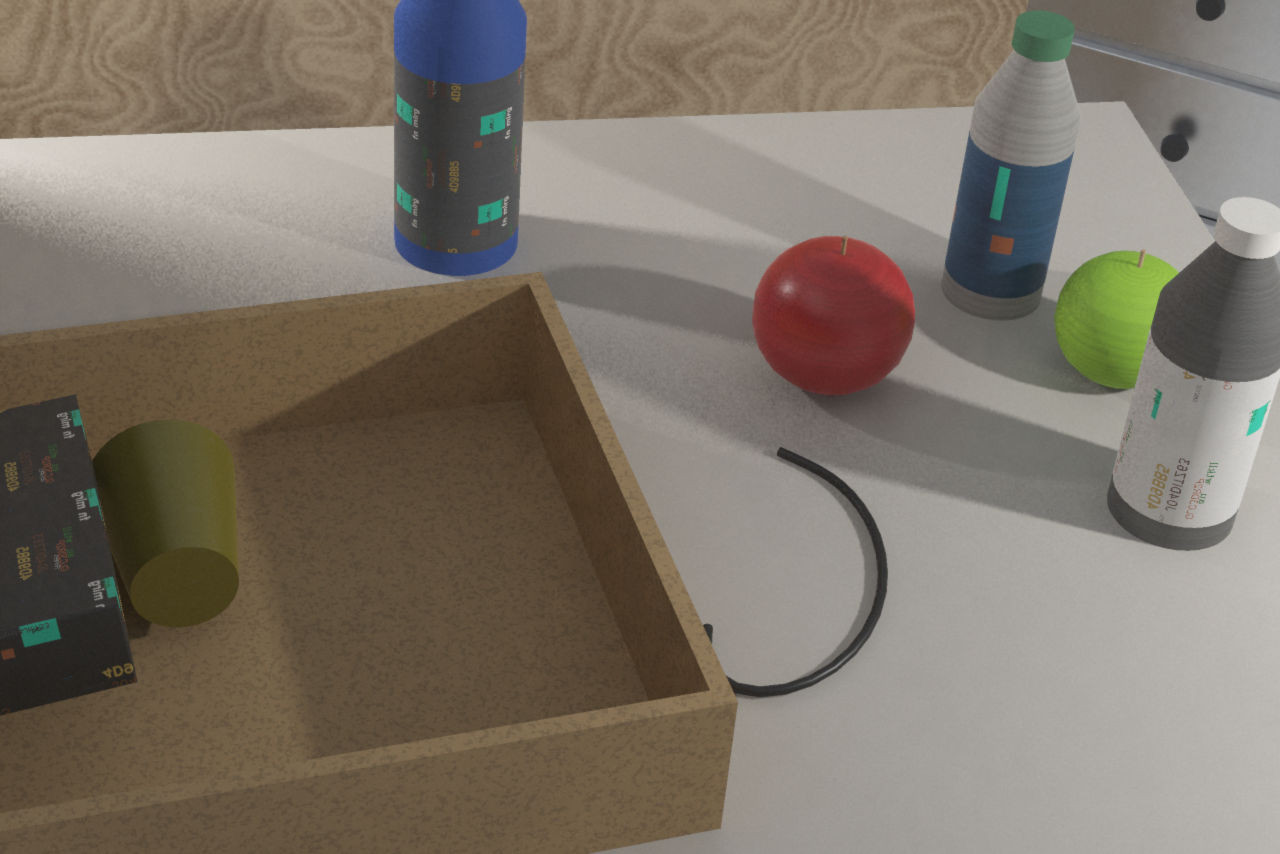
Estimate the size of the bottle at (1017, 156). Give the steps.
Real size: about 17.2 cm
Endpoints: (983, 318), (1049, 12)
Size in the image = sqrt((1049 - 983)^2 + (318 - 12)^2) = 313 px
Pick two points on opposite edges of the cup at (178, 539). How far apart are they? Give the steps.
Real size: about 9.3 cm
Endpoints: (154, 421), (196, 624)
Size in the image = sqrt((196 - 154)^2 + (624 - 421)^2) = 207 px
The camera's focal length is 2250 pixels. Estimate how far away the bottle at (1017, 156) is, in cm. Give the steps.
Depth = focal length * real size / size in the image = 2250 * 17.2 / 313 = 123.6 cm
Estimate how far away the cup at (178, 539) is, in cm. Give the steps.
Depth = focal length * real size / size in the image = 2250 * 9.3 / 207 = 101.1 cm
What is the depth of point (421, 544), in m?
1.054
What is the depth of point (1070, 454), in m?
1.144
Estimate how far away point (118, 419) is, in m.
1.077
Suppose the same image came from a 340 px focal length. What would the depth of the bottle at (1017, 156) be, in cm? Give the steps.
Depth = focal length * real size / size in the image = 340 * 17.2 / 313 = 18.7 cm
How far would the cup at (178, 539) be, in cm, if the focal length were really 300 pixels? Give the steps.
Depth = focal length * real size / size in the image = 300 * 9.3 / 207 = 13.5 cm
